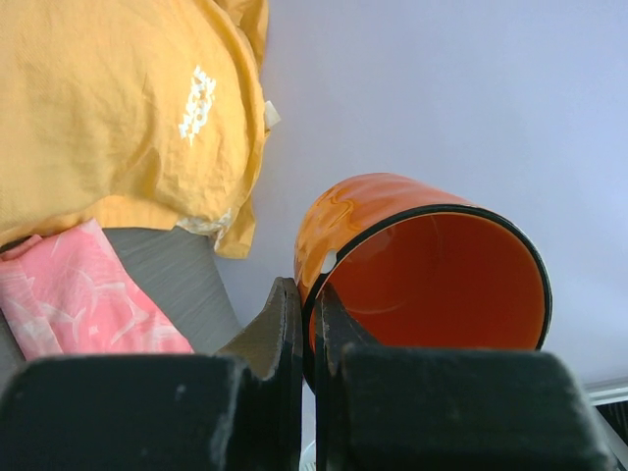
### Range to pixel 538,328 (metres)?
0.137

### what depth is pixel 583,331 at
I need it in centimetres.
76.4

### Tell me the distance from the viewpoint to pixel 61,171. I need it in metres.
0.372

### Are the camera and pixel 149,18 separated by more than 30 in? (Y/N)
N.

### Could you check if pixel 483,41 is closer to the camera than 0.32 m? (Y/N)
N.

